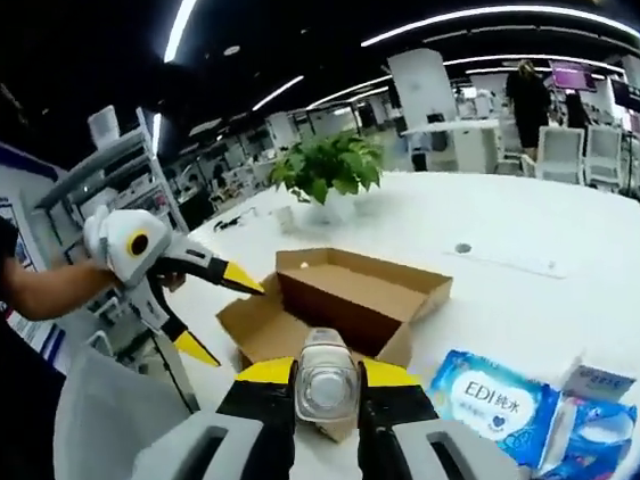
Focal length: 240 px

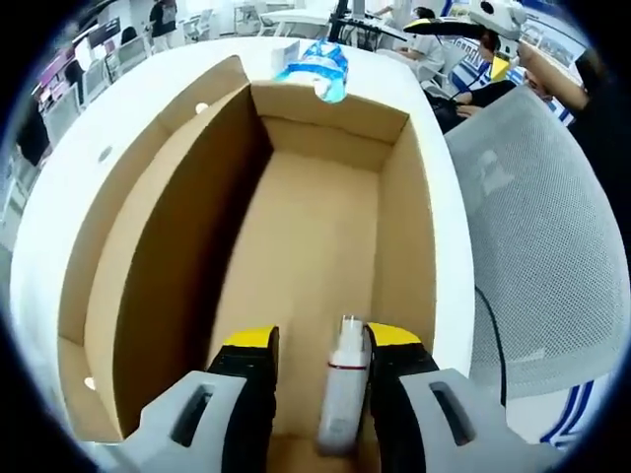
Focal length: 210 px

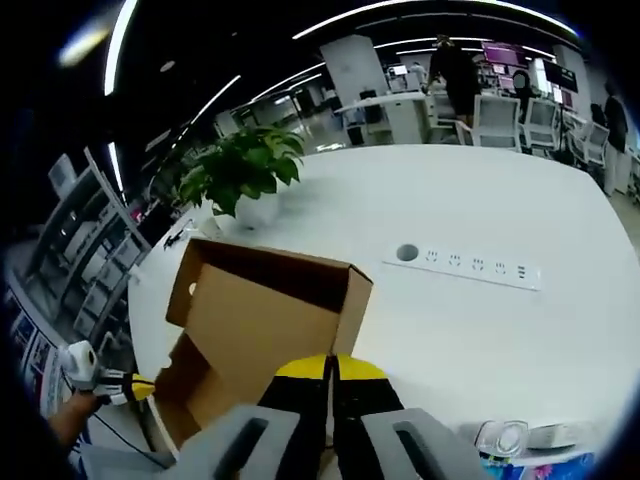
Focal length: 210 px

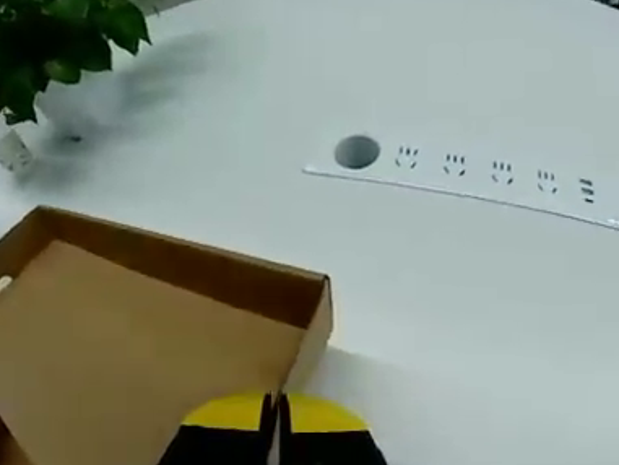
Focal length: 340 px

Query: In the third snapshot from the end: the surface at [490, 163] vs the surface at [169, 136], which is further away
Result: The surface at [490, 163].
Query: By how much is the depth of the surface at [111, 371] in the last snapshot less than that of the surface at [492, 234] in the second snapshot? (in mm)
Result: 57 mm.
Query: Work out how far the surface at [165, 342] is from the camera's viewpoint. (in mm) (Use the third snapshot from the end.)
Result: Around 94 mm.
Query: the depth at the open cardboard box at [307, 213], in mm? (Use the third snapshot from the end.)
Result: Around 196 mm.
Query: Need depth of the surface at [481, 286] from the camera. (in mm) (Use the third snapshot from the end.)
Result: Around 208 mm.
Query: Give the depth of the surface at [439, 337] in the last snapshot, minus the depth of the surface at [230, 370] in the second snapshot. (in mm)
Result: 138 mm.
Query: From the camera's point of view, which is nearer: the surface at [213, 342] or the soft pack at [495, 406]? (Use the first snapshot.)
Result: The soft pack at [495, 406].
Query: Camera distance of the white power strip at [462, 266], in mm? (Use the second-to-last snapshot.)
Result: Around 297 mm.
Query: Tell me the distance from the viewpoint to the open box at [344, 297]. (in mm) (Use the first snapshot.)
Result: Around 339 mm.
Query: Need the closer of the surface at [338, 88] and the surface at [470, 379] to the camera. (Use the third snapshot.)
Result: The surface at [470, 379].
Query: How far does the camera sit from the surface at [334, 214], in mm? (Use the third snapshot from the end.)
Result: Around 200 mm.
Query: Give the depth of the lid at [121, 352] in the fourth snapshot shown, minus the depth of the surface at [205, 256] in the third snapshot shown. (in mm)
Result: -124 mm.
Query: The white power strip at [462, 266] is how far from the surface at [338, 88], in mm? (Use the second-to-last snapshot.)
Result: Around 5457 mm.
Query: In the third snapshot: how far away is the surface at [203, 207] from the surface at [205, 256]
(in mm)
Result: Around 1109 mm.
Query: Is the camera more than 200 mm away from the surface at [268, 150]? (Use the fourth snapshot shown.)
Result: Yes.
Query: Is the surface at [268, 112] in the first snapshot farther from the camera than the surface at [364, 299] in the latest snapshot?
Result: Yes.
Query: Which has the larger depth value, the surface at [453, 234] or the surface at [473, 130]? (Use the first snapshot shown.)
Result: The surface at [473, 130].
